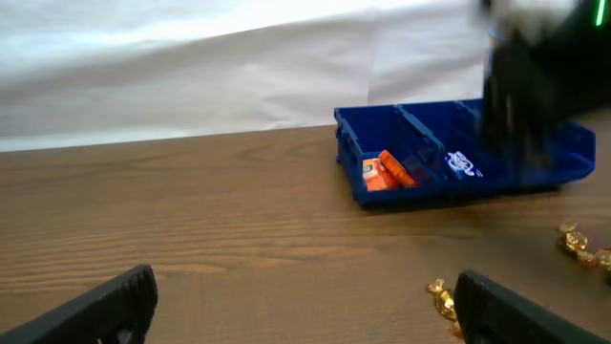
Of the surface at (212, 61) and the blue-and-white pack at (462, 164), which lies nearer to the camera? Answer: The blue-and-white pack at (462, 164) is the nearer one.
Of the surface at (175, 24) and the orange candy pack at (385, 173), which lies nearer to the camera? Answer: The orange candy pack at (385, 173) is the nearer one.
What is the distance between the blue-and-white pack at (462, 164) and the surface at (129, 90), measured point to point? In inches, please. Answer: Straight line: 22.1 in.
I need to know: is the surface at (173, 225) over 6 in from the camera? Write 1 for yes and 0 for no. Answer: 1
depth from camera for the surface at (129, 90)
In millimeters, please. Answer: The surface at (129, 90) sits about 555 mm away.
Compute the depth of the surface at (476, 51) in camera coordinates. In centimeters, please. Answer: I'd estimate 58.4 cm.
